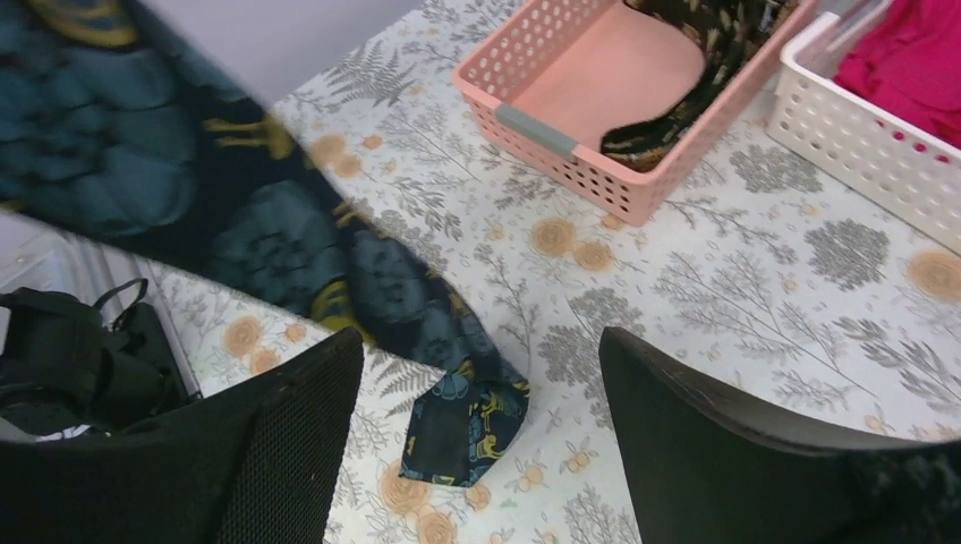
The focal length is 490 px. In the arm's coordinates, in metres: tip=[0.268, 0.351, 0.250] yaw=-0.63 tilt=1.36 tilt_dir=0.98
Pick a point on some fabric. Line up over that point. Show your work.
Fabric: pixel (899, 73)
Going straight down, the gripper lands at: (554, 452)
Offset right in the image: about 0.291 m
Offset up in the image: about 0.261 m
Image right, in the arm's axes = (cos(yaw), sin(yaw)) = (cos(-0.63), sin(-0.63)) = (0.808, -0.589)
Image up, in the arm's axes = (-sin(yaw), cos(yaw)) = (0.589, 0.808)
Move = offset right * image right + offset up * image up = 0.291 * (0.808, -0.589) + 0.261 * (0.589, 0.808) = (0.389, 0.039) m
Goal = tip + move = (0.268, 0.351) + (0.389, 0.039) = (0.657, 0.390) m
Length of the move = sqrt(0.389^2 + 0.039^2) = 0.391 m
Lined up to begin with (within 0.02 m)? 0.391 >= 0.02, so no
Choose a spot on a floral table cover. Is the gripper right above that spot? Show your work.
Floral table cover: pixel (772, 280)
Going straight down, the gripper lands at: (554, 452)
Offset right in the image: about 0.179 m
Offset up in the image: about 0.122 m
Image right, in the arm's axes = (cos(yaw), sin(yaw)) = (cos(-0.63), sin(-0.63)) = (0.808, -0.589)
Image up, in the arm's axes = (-sin(yaw), cos(yaw)) = (0.589, 0.808)
Move = offset right * image right + offset up * image up = 0.179 * (0.808, -0.589) + 0.122 * (0.589, 0.808) = (0.216, -0.007) m
Goal = tip + move = (0.268, 0.351) + (0.216, -0.007) = (0.484, 0.344) m
Length of the move = sqrt(0.216^2 + (-0.007)^2) = 0.216 m
Lined up (within 0.02 m)? 0.216 >= 0.02, so no
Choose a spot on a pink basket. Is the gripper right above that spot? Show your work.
Pink basket: pixel (552, 79)
Going straight down, the gripper lands at: (554, 452)
Offset right in the image: about 0.024 m
Offset up in the image: about 0.371 m
Image right, in the arm's axes = (cos(yaw), sin(yaw)) = (cos(-0.63), sin(-0.63)) = (0.808, -0.589)
Image up, in the arm's axes = (-sin(yaw), cos(yaw)) = (0.589, 0.808)
Move = offset right * image right + offset up * image up = 0.024 * (0.808, -0.589) + 0.371 * (0.589, 0.808) = (0.238, 0.286) m
Goal = tip + move = (0.268, 0.351) + (0.238, 0.286) = (0.506, 0.637) m
Length of the move = sqrt(0.238^2 + 0.286^2) = 0.372 m
Lined up (within 0.02 m)? 0.372 >= 0.02, so no
